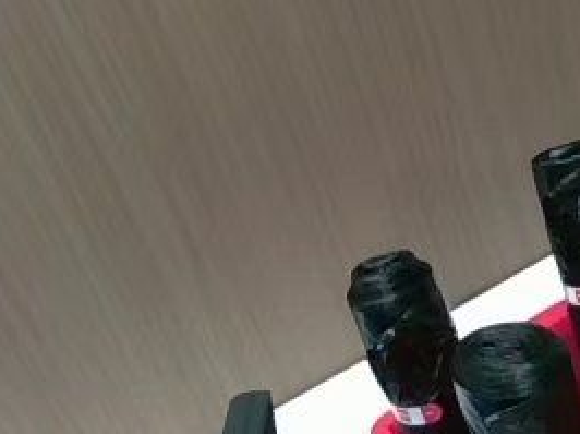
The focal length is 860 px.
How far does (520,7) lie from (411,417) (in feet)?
1.082

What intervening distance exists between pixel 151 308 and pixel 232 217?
0.254 ft

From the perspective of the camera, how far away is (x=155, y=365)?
0.596 meters

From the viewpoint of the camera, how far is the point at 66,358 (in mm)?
575

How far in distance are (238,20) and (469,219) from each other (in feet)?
0.759

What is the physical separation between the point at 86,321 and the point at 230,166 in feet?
0.430

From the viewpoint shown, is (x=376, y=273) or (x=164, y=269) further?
(x=164, y=269)

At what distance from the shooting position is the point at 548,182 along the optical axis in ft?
1.402

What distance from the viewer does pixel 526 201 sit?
2.151 feet

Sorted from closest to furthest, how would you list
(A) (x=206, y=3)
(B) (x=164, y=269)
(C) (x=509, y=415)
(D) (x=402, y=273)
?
(C) (x=509, y=415) → (D) (x=402, y=273) → (A) (x=206, y=3) → (B) (x=164, y=269)

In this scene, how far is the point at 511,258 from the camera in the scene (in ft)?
2.185

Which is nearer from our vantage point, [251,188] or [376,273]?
[376,273]

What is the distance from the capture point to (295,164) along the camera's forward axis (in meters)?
0.586

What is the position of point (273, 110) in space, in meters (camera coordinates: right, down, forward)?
(-0.010, -0.071, 0.570)

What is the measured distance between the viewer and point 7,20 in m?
0.506

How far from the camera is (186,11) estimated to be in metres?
0.534

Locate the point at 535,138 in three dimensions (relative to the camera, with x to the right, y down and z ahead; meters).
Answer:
(0.188, -0.060, 0.641)

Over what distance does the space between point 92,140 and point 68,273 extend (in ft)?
0.277

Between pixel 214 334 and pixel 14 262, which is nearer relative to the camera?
pixel 14 262

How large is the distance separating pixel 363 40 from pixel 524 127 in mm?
151

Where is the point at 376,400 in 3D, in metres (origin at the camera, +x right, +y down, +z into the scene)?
(0.060, 0.125, 0.603)

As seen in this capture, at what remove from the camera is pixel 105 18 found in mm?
521

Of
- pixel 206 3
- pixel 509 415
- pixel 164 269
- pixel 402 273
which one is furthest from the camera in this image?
pixel 164 269
